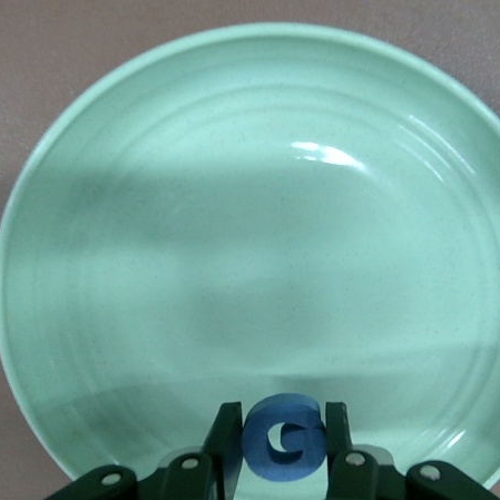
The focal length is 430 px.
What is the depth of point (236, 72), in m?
0.138
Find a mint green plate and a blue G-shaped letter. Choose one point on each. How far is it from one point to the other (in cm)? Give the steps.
Mint green plate: pixel (287, 223), depth ≈ 16.1 cm
Blue G-shaped letter: pixel (283, 438), depth ≈ 15.3 cm
Gap in the image plane ≈ 7.7 cm
Depth gap = 16.1 - 15.3 = 0.8 cm
Straight-line distance = √(gap in the image plane² + depth gap²) = √(7.7² + 0.8²) = 7.7 cm
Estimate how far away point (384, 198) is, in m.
0.157
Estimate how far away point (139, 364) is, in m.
0.175
